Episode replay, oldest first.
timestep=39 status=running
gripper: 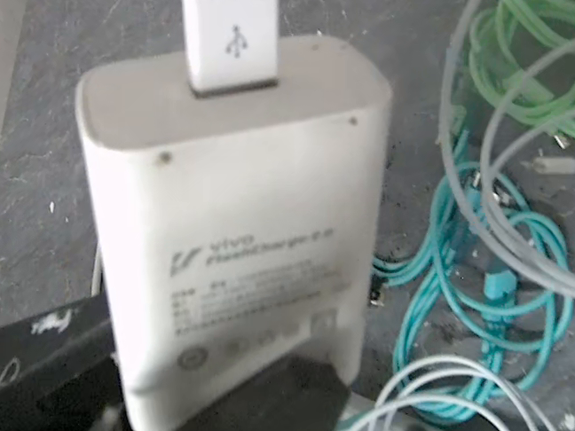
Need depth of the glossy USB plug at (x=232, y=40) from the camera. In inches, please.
3.2
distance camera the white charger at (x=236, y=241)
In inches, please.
3.5
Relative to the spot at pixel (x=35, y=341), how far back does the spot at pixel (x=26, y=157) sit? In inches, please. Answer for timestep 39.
19.5
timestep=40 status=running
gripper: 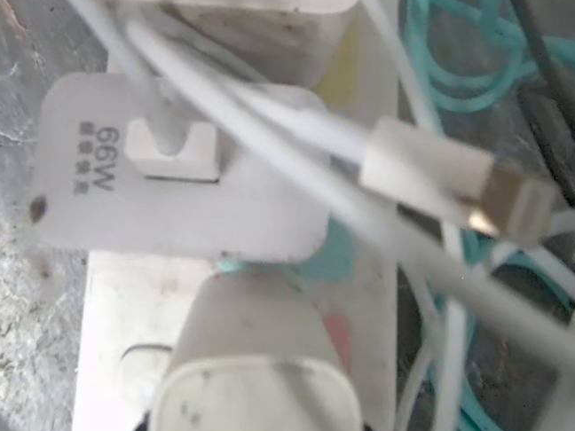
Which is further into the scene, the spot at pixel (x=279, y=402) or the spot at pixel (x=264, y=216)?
spot at pixel (x=264, y=216)
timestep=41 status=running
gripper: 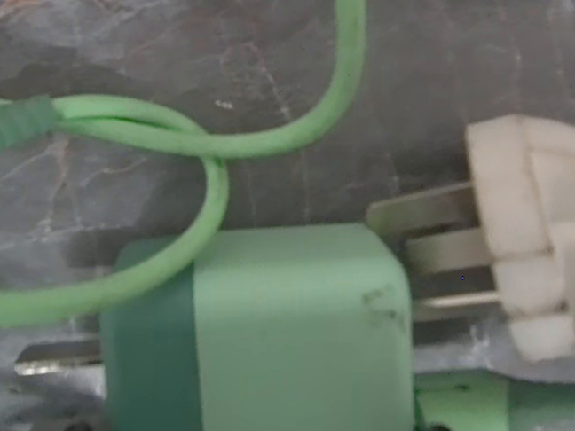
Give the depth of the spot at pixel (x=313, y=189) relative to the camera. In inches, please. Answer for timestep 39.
3.4
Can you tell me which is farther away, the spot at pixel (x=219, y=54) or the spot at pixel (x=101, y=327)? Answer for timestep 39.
spot at pixel (x=101, y=327)
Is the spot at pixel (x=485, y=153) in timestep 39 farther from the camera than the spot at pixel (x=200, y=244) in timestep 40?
yep
